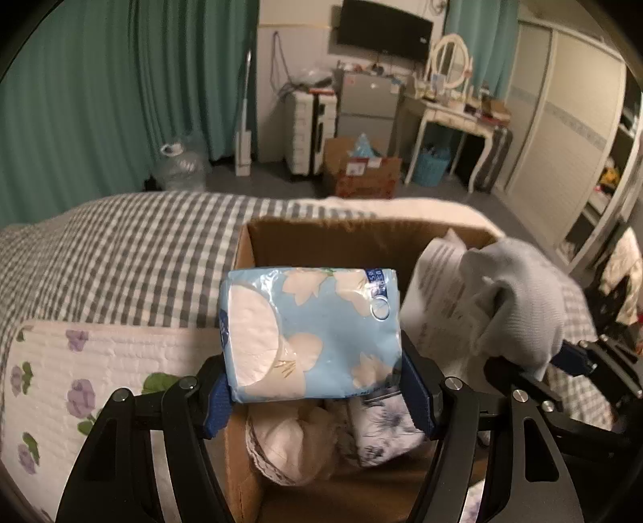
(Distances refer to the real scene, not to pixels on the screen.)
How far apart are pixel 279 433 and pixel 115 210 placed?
0.394 metres

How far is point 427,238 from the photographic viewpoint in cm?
18.5

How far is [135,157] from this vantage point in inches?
50.92

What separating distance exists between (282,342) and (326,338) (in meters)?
0.017

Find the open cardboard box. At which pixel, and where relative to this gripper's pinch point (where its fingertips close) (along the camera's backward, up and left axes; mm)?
[241,257], offset (-13, 43, 46)

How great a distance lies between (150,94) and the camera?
116.0cm

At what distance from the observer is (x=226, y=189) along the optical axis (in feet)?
5.221

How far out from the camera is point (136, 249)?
0.249 meters

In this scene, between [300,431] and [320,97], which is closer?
[300,431]

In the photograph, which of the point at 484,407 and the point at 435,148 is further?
the point at 435,148

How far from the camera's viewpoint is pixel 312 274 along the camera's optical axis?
3.94 inches

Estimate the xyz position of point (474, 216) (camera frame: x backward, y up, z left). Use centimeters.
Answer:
(-50.1, 13.0, -37.0)

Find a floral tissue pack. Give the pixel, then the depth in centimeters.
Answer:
[311,336], 9.3 centimeters

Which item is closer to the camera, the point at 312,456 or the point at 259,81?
the point at 312,456

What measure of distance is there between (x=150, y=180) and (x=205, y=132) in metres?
0.572

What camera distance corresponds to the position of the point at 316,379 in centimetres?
8.9

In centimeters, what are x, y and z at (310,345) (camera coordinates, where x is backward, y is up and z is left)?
(-9.2, -2.8, 0.3)

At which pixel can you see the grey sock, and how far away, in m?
[518, 306], 0.089 m

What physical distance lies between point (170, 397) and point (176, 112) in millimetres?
2116

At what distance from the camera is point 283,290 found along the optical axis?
9.6 centimetres
